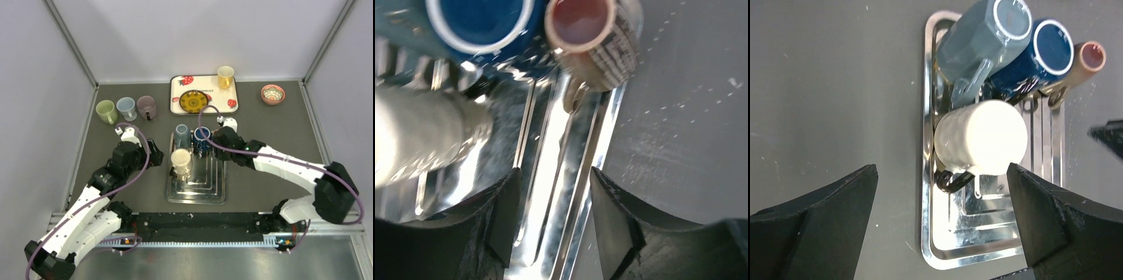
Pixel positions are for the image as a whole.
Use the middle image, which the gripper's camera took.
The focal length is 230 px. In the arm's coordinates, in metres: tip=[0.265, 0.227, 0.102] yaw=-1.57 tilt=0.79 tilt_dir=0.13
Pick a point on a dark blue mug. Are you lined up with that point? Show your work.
Dark blue mug: at (480, 17)
Going straight down, the gripper lands at: (568, 153)
Offset right in the picture ~ -0.050 m
Offset up in the picture ~ 0.100 m
Picture right, in the arm's axes = (cos(yaw), sin(yaw)) = (cos(-1.57), sin(-1.57)) = (0.001, -1.000)
Picture up, in the arm's axes = (-sin(yaw), cos(yaw)) = (1.000, 0.001)
Move = offset right * picture right + offset up * picture up = -0.050 * (0.001, -1.000) + 0.100 * (1.000, 0.001) = (0.100, 0.050) m
New position = tip + move = (0.265, 0.227) + (0.100, 0.050) = (0.365, 0.277) m
Length of the move = sqrt(0.100**2 + 0.050**2) = 0.112 m
Lined up (within 0.02 m)? 0.112 >= 0.02, so no
